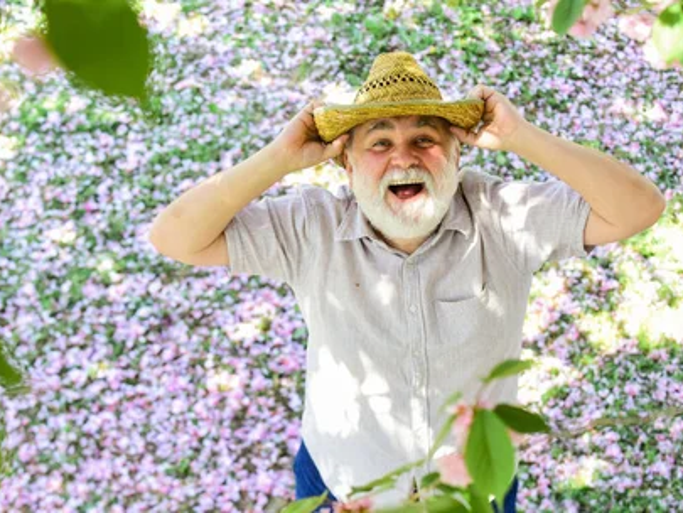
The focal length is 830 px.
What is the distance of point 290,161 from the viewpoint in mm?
1653

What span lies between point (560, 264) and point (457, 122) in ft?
7.92

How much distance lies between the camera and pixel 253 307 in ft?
12.2

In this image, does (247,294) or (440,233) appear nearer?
(440,233)

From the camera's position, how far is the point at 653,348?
11.9 feet

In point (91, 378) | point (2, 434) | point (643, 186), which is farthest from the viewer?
point (91, 378)

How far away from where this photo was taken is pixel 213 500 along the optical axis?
315 cm

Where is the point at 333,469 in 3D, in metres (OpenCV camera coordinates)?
(-0.02, 0.45, 1.78)

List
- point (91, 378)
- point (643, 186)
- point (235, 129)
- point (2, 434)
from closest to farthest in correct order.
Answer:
point (2, 434) < point (643, 186) < point (91, 378) < point (235, 129)

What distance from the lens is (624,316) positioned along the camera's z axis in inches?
148

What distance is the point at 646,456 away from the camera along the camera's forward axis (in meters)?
3.28

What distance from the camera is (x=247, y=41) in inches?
197

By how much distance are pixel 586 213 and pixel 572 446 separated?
1971 millimetres

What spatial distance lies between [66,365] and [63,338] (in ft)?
0.47

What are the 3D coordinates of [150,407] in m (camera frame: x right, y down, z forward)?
(-0.78, 0.62, 3.40)

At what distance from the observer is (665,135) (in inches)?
180

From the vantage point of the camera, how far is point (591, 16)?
1.73 meters

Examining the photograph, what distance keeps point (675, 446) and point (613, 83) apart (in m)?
2.37

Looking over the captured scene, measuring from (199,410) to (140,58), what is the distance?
10.4 ft

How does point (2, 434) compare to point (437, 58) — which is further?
point (437, 58)

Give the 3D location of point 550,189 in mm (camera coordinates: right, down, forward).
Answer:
(403, -129, 1624)

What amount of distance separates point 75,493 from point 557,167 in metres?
2.37

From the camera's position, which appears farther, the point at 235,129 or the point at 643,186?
the point at 235,129
